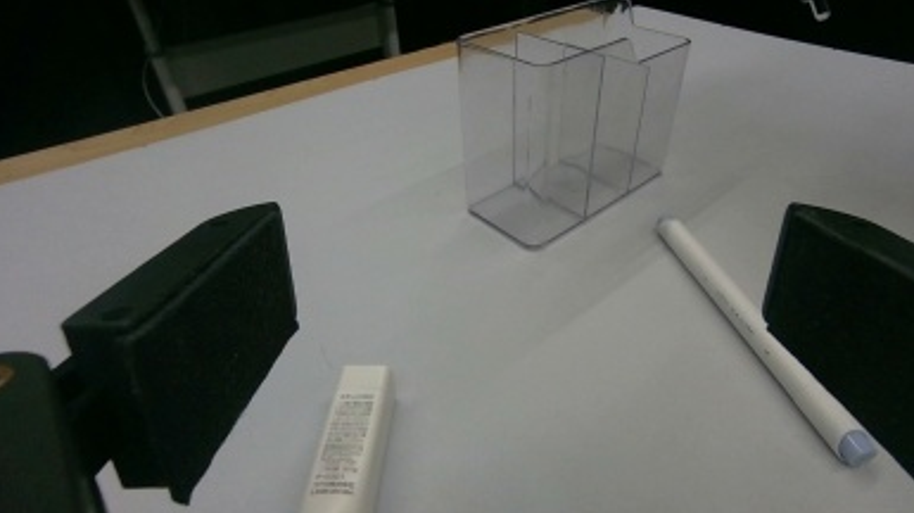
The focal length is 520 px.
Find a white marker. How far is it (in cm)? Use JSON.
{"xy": [843, 435], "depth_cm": 18.2}
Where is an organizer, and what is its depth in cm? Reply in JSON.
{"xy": [568, 74], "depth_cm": 23.1}
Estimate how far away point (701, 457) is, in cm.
18.7
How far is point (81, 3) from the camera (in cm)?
133.7
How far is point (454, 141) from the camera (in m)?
0.391
